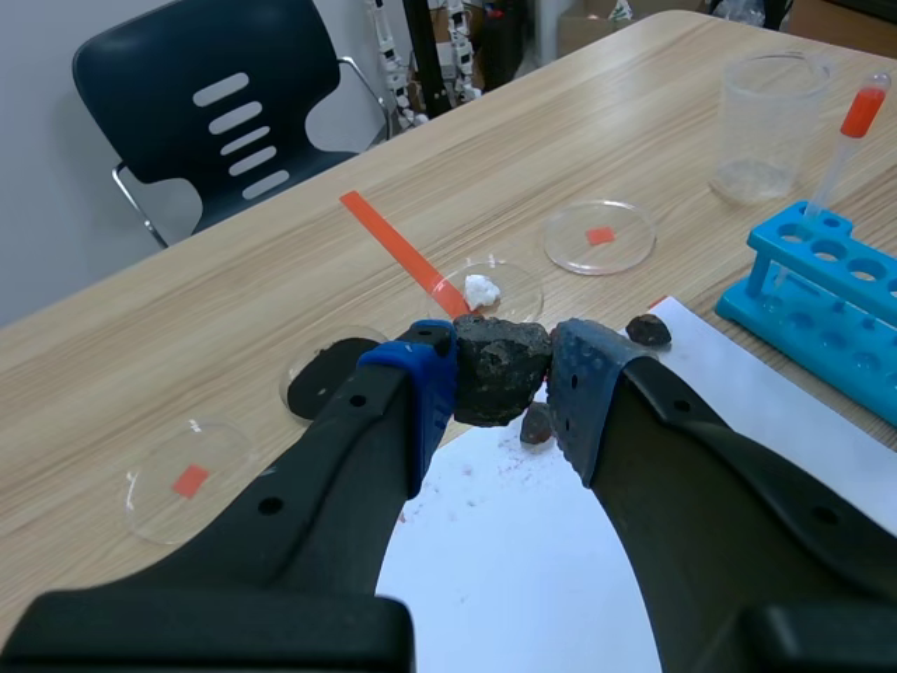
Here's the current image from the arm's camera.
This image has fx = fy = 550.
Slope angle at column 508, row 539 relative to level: 1 deg
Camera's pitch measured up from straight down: 43 deg
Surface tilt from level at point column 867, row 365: 6 deg
